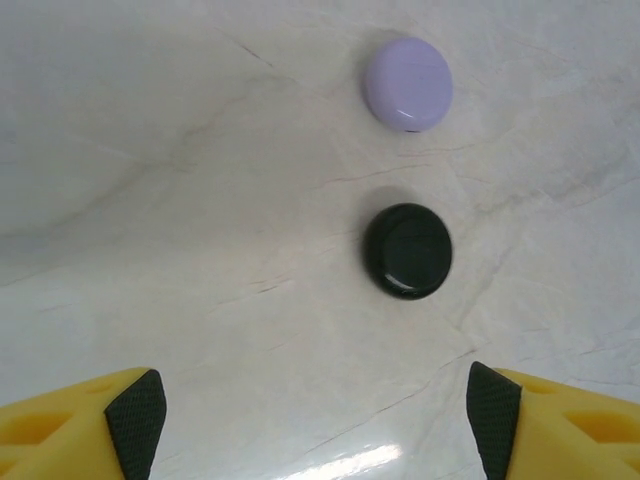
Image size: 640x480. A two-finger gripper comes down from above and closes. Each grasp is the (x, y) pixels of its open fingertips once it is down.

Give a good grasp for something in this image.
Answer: [[364, 36], [437, 146]]

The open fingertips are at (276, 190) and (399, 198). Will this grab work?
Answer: No

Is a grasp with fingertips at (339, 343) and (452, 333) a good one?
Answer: No

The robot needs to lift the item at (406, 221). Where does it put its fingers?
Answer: [[392, 185], [405, 319]]

